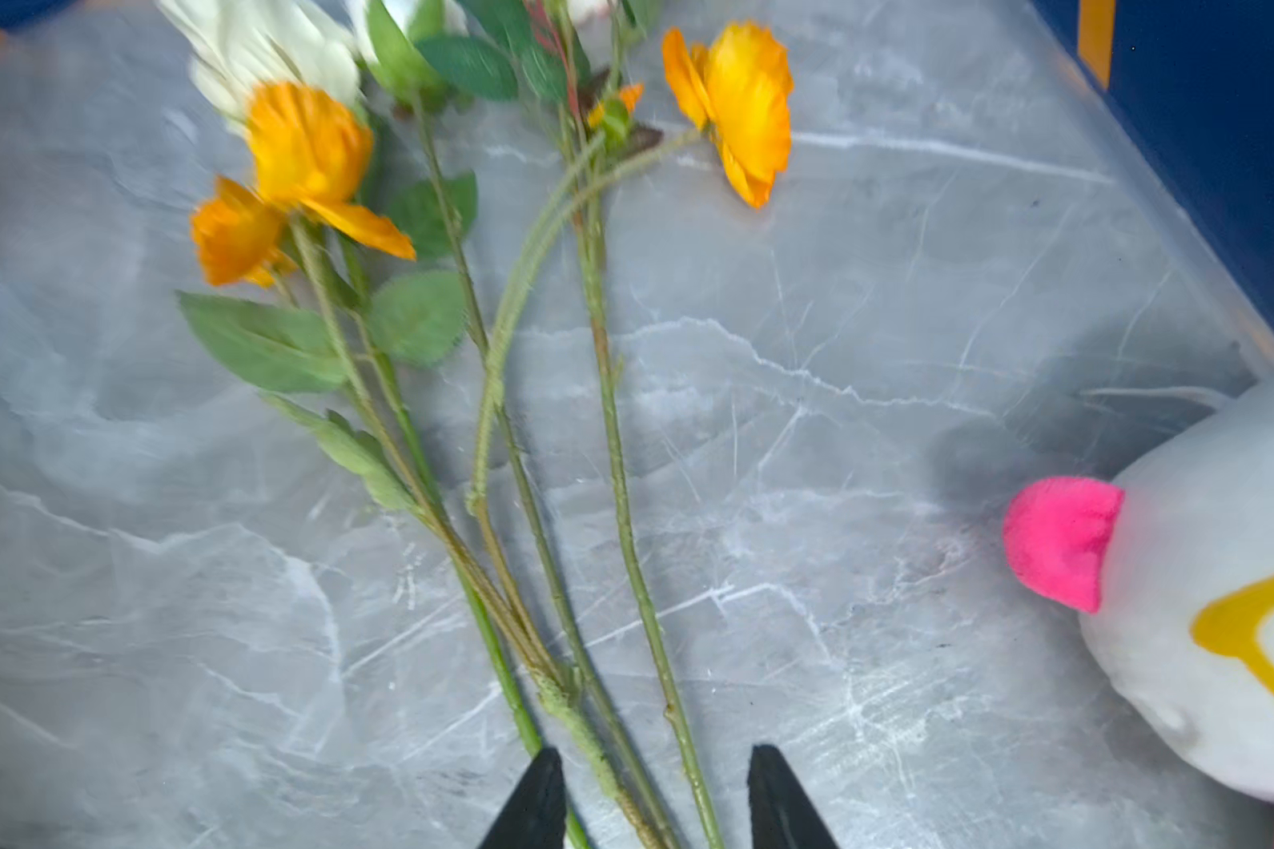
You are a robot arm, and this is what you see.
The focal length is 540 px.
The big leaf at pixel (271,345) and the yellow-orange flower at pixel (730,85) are 19.7 centimetres apart.
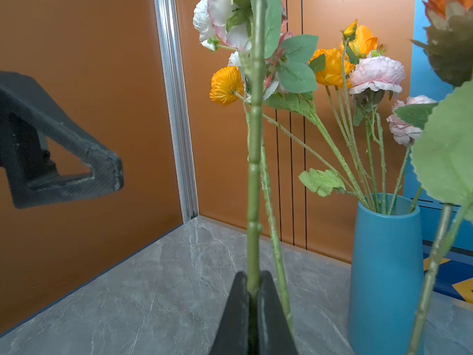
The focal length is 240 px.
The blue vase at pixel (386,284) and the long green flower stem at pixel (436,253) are 21.6 centimetres apart.
